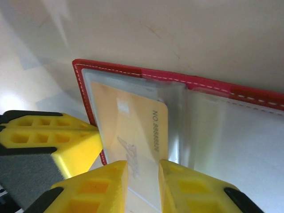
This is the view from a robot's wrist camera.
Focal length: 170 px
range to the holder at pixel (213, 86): 6.9 cm
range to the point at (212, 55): 6.6 cm
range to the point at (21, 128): 11.6 cm
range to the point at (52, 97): 18.8 cm
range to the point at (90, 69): 11.2 cm
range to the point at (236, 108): 6.6 cm
